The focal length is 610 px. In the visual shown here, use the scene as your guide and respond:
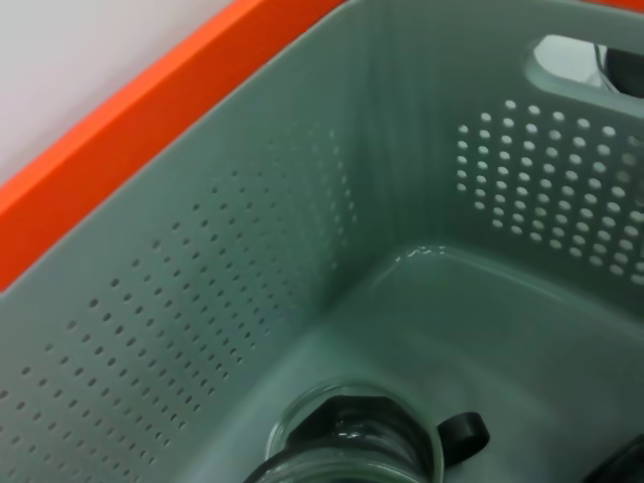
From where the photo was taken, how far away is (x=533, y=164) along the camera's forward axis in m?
0.28

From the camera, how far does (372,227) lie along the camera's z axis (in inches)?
13.18

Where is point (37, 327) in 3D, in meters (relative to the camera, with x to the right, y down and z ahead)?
(-0.091, 0.027, 0.204)

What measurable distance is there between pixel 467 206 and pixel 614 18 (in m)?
0.13

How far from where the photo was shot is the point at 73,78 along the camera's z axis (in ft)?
0.69

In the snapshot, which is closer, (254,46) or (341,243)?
(254,46)

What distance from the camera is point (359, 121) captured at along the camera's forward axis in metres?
0.28

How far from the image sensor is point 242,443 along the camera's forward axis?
31.9cm

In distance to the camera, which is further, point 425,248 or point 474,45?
point 425,248

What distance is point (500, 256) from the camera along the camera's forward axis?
33.9 centimetres

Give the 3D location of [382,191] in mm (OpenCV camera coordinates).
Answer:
(35, -28, 320)

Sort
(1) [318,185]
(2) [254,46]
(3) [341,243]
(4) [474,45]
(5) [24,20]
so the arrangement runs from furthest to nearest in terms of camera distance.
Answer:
(3) [341,243] > (1) [318,185] > (4) [474,45] > (2) [254,46] > (5) [24,20]

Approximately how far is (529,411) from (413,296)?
8.5 centimetres

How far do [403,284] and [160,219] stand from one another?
171 mm

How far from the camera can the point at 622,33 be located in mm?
207

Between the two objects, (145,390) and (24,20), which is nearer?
(24,20)

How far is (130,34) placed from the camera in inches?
8.59

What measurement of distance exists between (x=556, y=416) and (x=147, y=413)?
0.19 metres

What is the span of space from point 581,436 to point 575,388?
0.02 meters

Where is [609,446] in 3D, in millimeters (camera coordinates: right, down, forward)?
(135, 92, 284)

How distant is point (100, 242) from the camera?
8.13 inches

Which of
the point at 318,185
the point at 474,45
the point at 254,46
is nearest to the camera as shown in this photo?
the point at 254,46
